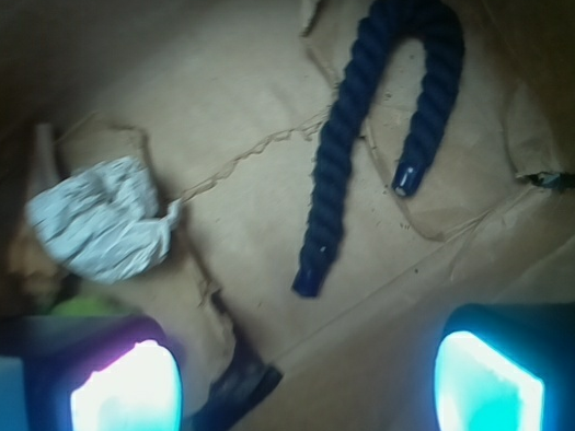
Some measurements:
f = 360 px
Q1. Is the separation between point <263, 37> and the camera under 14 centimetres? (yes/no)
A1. No.

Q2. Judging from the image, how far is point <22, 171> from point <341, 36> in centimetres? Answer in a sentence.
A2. I'd say 18.4 centimetres.

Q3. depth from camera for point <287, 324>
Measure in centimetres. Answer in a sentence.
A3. The camera is 17.7 centimetres from point <287, 324>.

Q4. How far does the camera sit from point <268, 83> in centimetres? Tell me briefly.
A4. Close to 18.6 centimetres.

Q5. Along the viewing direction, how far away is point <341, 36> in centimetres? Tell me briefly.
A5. Close to 18.3 centimetres.

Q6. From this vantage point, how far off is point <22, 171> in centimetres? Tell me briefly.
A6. 18.8 centimetres or so.

